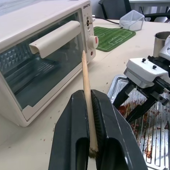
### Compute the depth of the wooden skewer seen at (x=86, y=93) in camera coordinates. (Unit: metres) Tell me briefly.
The depth of the wooden skewer seen at (x=86, y=93) is 0.090 metres.

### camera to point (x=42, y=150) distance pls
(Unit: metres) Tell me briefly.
Point (x=42, y=150) sits 0.272 metres from the camera.

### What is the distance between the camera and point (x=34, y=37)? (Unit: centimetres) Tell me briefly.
Relative to the camera, point (x=34, y=37) sits at a depth of 25.1 centimetres.

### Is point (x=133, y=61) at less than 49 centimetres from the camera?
yep

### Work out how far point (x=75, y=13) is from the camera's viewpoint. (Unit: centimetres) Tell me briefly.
Point (x=75, y=13) is at a depth of 34.8 centimetres.

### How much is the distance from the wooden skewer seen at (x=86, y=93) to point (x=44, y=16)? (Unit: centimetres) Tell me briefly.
The wooden skewer seen at (x=86, y=93) and point (x=44, y=16) sit about 24.5 centimetres from each other.

